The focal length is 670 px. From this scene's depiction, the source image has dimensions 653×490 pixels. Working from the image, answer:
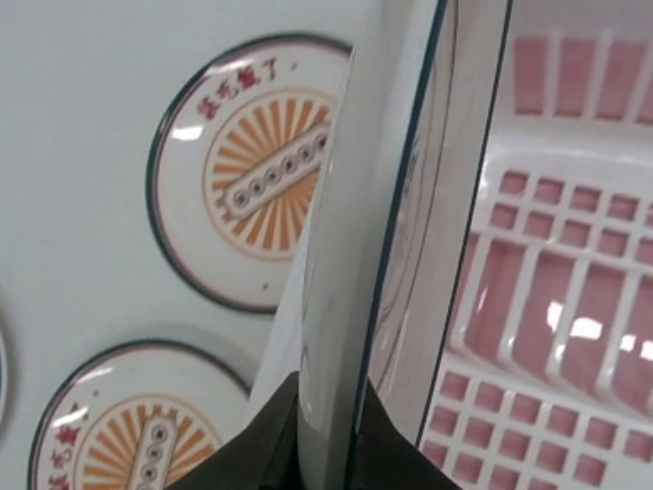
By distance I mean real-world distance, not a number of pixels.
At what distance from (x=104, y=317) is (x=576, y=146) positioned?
31.7 centimetres

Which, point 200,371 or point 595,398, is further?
point 200,371

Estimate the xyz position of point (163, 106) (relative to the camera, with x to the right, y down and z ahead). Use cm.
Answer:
(-11.2, -9.5, 47.0)

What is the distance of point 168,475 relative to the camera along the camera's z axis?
16.19 inches

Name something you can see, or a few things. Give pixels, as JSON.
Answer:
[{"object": "dark-rimmed white plate", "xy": [405, 178]}]

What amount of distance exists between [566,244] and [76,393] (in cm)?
32.7

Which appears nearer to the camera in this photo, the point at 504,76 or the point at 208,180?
the point at 504,76

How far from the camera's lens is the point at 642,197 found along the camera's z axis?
1.145 ft

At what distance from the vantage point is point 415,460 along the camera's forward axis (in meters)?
0.089

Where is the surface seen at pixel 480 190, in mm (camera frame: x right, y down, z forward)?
(88, -31, 376)

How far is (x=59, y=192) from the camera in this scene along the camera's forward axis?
48.3cm

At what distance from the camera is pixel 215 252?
0.429 meters

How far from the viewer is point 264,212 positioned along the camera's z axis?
426mm

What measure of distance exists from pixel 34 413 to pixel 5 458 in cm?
3.8

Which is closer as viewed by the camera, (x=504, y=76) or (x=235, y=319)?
(x=504, y=76)

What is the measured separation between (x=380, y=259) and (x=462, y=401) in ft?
0.910

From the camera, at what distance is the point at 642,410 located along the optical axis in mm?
326

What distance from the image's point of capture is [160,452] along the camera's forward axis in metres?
0.416
